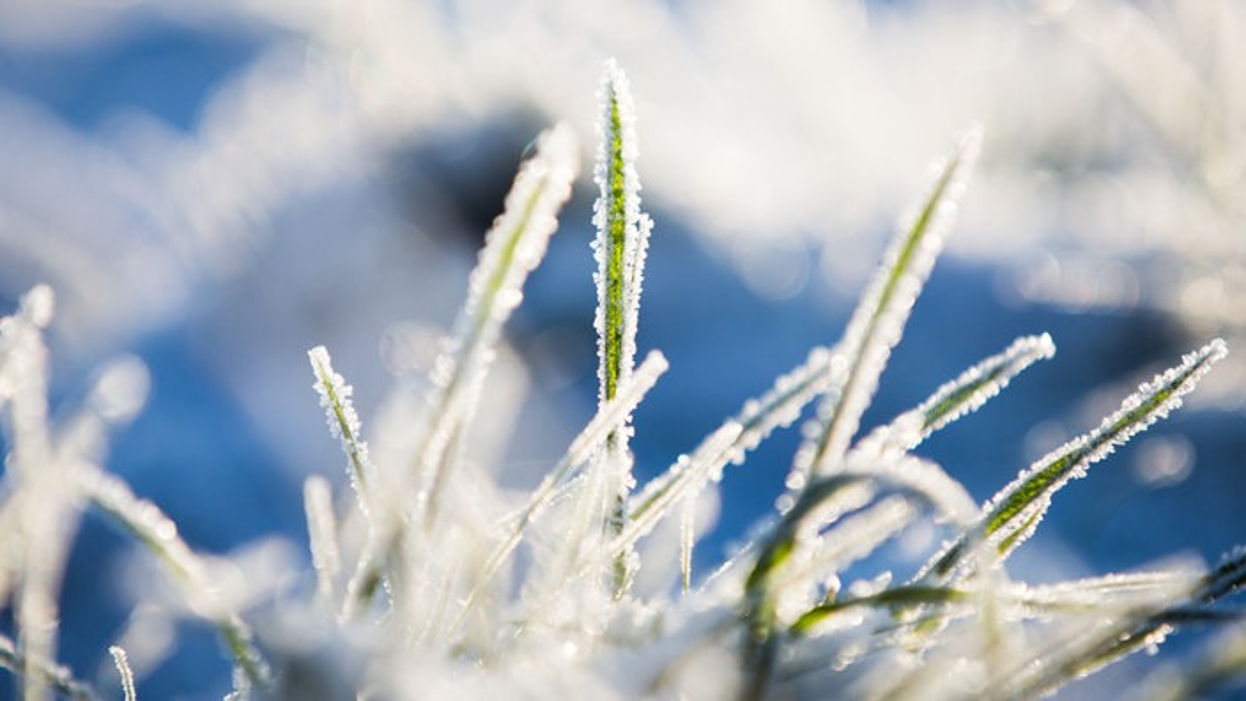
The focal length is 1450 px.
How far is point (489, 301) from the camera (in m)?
0.12
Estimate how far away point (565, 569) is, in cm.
13.9
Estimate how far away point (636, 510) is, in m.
0.14
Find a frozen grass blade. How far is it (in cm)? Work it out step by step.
Position in the image: (620, 284)
Edges: (609, 61), (620, 592)
Apparent span = √((620 − 609)² + (592 − 61)²) = 531 px
True span ≈ 5.0 cm
Distance = focal length × true span / apparent span = 1450 × 5.0 / 531 = 13.7 cm
